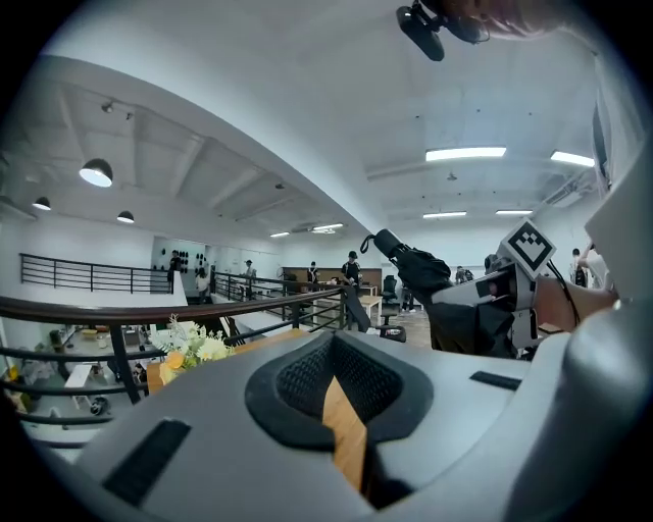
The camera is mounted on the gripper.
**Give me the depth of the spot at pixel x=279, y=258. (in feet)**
24.2

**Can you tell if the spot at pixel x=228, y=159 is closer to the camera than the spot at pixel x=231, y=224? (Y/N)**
Y

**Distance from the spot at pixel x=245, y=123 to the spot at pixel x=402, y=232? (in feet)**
19.9

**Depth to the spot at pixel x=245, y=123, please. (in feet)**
2.8

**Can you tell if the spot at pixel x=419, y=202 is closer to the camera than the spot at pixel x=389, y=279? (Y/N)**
Y

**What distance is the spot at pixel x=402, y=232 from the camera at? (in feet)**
18.8

